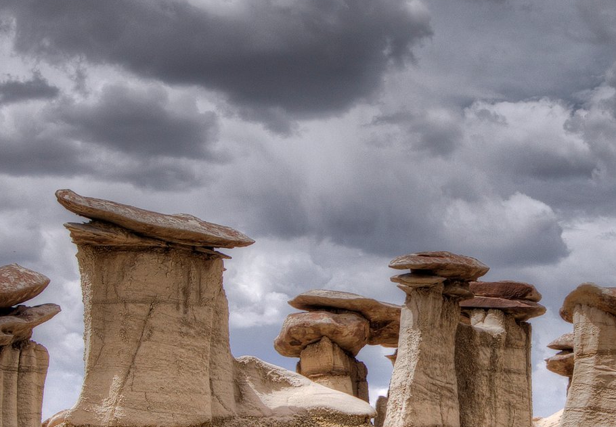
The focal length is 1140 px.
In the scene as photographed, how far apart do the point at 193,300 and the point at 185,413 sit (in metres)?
1.22

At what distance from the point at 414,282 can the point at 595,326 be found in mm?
5946

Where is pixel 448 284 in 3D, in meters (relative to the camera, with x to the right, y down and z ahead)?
(1.81, 0.92, 14.67)

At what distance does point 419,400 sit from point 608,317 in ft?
21.1

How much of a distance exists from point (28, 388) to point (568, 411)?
8.73 metres

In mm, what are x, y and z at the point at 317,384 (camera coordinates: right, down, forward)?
(107, 2058, 13691)

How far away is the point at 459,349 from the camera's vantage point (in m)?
15.3

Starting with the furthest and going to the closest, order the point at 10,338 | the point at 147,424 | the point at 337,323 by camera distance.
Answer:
the point at 337,323 → the point at 10,338 → the point at 147,424

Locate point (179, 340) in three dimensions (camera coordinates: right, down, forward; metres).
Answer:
(-1.35, 1.34, 12.20)

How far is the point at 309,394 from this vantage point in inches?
532

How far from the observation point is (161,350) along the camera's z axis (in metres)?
12.1

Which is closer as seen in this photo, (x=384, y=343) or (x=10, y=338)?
(x=10, y=338)

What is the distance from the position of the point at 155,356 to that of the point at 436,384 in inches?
156

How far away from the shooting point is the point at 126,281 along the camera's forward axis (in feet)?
40.0

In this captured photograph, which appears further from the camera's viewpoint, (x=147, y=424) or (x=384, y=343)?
(x=384, y=343)

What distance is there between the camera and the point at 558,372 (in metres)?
22.0

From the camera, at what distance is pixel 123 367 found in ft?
39.1

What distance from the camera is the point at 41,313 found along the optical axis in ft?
53.0

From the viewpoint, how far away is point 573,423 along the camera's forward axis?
18.7 m

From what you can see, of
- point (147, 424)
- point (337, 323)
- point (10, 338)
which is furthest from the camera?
point (337, 323)

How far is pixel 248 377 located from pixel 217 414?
1062 millimetres

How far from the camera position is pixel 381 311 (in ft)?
63.8

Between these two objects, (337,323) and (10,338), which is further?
(337,323)
